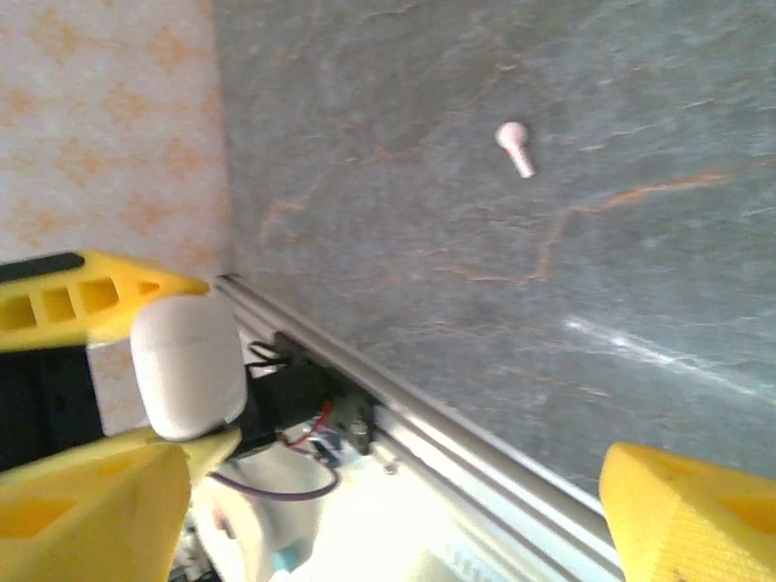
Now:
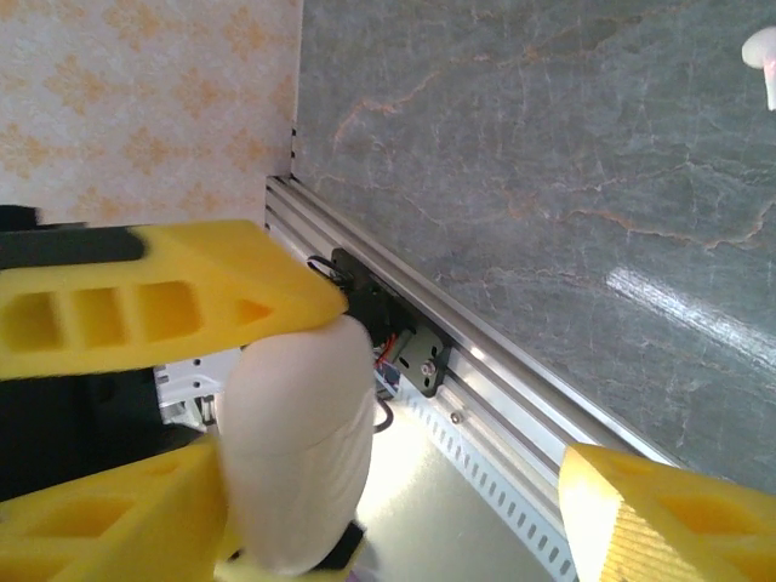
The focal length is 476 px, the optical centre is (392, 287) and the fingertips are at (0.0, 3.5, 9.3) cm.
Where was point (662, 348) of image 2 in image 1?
[514, 372]
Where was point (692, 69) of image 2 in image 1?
[479, 154]
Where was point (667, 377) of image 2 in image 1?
[523, 396]
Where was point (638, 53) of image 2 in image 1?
[445, 146]
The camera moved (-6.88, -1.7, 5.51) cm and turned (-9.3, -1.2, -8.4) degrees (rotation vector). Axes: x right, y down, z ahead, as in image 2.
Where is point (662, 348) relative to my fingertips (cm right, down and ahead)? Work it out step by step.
In image 1: (514, 372)
Lens distortion: small
Without the rotation = (514, 372) rotated by (9.3, 1.2, 8.4) degrees = (514, 312)
Disparity in x = 514 - 662 = -148 px
Pixels from centre = 514 - 392 = 122 px
Depth = (focal length × move right - pixels from centre × move ahead) / disparity = (476 × (-6.88) - 122 × 5.51) / (-148) = (-3274.88 - 672.22) / (-148) = -3947.1 / (-148) = 26.7 cm
Right of the camera = (x - centre x) × depth / focal length = (662 - 392) × 26.7 / 476 = 15.1 cm
Down from the camera = (y - centre y) × depth / focal length = (348 - 287) × 26.7 / 476 = 3.4 cm
Offset = (right, down, depth) - fingertips = (15.1, 3.4, 26.7) - (0.0, 3.5, 9.3) = (15.1, -0.1, 17.4) cm
Between the fingers? no
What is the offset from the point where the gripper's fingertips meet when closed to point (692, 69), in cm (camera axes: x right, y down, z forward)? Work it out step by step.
In image 1: (479, 154)
Lens distortion: small
Without the rotation = (479, 154) rotated by (9.3, 1.2, 8.4) degrees = (520, 82)
Disparity in x = 520 - 692 = -172 px
Pixels from centre = 520 - 392 = 128 px
Depth = (focal length × move right - pixels from centre × move ahead) / disparity = (476 × (-6.88) - 128 × 5.51) / (-172) = (-3274.88 - 705.28) / (-172) = -3980.16 / (-172) = 23.1 cm
Right of the camera ≈ 14.8 cm
Down from the camera ≈ -10.7 cm
Offset = (right, down, depth) - fingertips = (14.8, -10.7, 23.1) - (0.0, 3.5, 9.3) = (14.8, -14.2, 13.8) cm
Between the fingers? no
